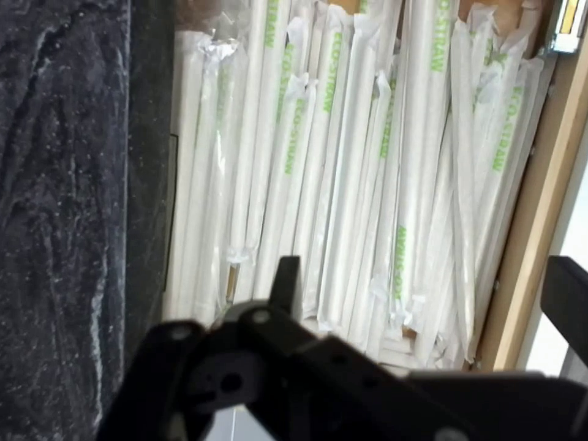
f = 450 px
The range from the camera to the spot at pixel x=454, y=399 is 8.6 centimeters.
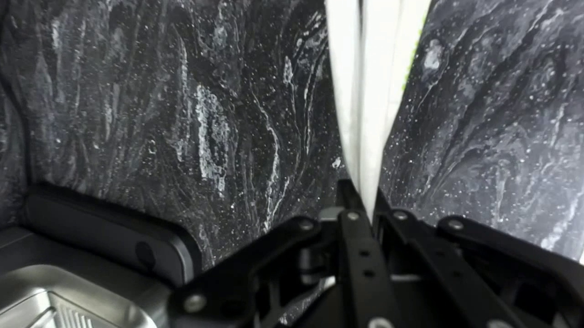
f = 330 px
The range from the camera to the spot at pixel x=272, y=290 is 10.4 centimeters.
